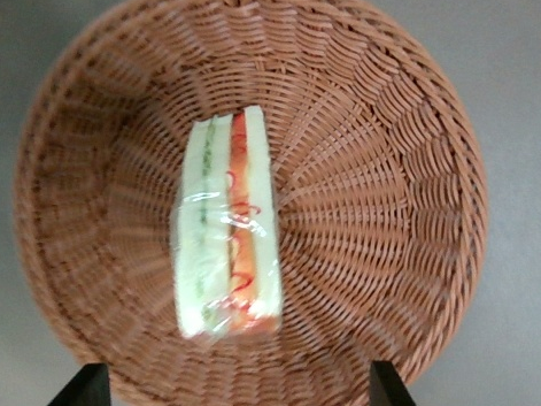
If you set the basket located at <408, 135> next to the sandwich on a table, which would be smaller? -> sandwich
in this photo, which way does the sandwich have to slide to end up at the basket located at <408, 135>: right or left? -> right
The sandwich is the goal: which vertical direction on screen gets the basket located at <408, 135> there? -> down
